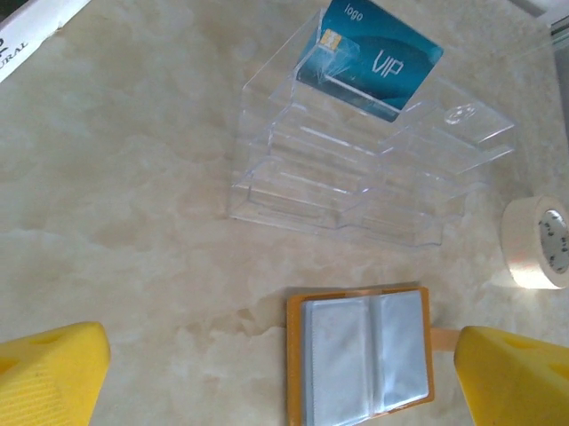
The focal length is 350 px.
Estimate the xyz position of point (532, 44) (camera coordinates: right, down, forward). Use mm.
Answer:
(413, -278, 561)

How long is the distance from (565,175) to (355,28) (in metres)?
0.556

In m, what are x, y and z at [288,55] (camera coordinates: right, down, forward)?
(0.008, -0.137, 0.296)

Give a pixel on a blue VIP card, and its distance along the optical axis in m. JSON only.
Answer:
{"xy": [373, 55], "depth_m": 0.210}

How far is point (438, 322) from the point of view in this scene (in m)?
0.349

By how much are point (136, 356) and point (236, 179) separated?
0.132 m

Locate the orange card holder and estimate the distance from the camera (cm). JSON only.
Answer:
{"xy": [360, 359], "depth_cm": 27.8}

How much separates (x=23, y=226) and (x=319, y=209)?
20.1 cm

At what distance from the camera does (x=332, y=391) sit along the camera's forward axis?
25.8 cm

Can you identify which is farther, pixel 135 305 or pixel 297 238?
pixel 297 238

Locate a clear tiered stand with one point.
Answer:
(355, 183)

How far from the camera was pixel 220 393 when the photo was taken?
0.228 meters

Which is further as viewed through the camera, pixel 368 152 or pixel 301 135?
pixel 368 152

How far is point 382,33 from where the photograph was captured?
20.1 centimetres

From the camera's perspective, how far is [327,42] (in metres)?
0.197

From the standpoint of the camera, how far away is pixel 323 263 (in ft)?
0.935

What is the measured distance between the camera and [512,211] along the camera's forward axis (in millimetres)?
434

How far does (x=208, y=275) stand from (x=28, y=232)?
105 millimetres

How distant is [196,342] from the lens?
22.5 cm

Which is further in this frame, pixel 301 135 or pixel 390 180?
pixel 390 180
